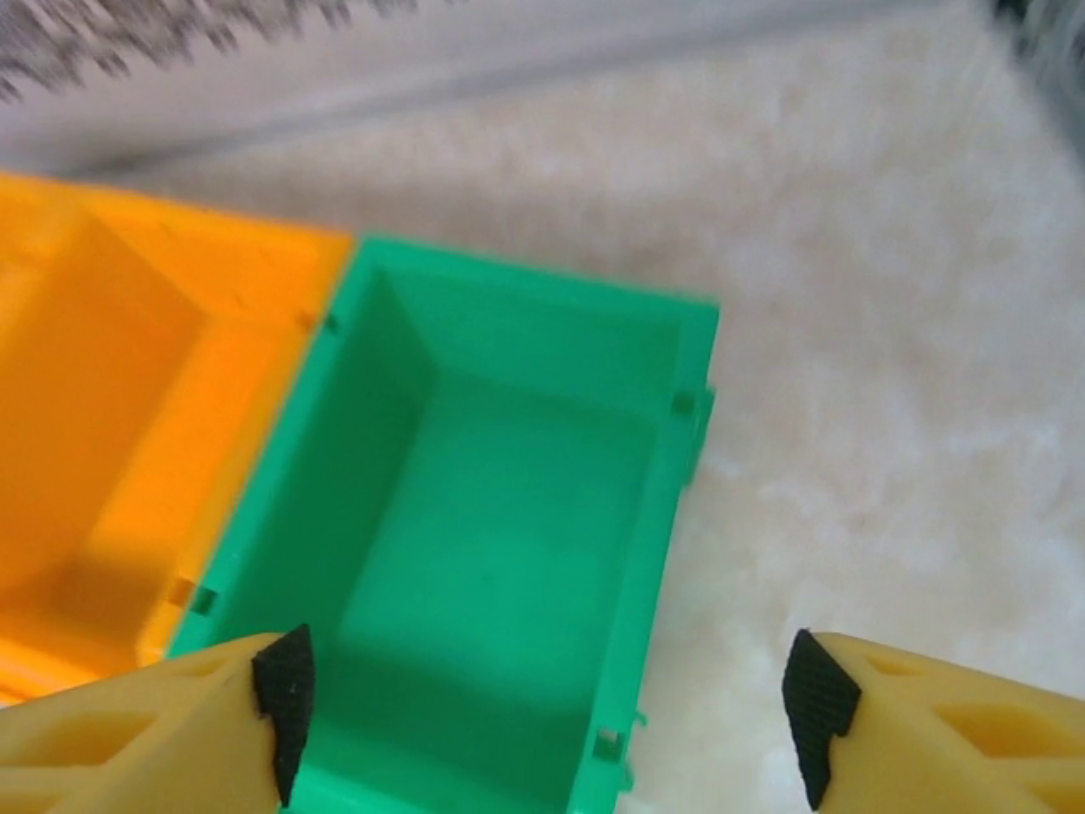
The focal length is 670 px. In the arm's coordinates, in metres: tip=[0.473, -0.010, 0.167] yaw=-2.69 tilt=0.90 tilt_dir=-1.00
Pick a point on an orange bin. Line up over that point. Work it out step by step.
Orange bin: at (160, 321)
Spot straight below the gripper: (591, 691)
Offset right in the image ≈ -0.183 m
Offset up in the image ≈ 0.151 m
Image right, in the arm's axes = (cos(yaw), sin(yaw)) = (cos(-2.69), sin(-2.69)) = (-0.900, -0.436)
Image up, in the arm's axes = (-sin(yaw), cos(yaw)) = (0.436, -0.900)
Move = offset right * image right + offset up * image up = -0.183 * (-0.900, -0.436) + 0.151 * (0.436, -0.900) = (0.231, -0.056) m
New position = tip + move = (0.473, -0.010) + (0.231, -0.056) = (0.704, -0.066) m
Distance to move = sqrt(0.231^2 + (-0.056)^2) = 0.238 m
Lined up already (within 0.02 m)? 0.238 >= 0.02, so no
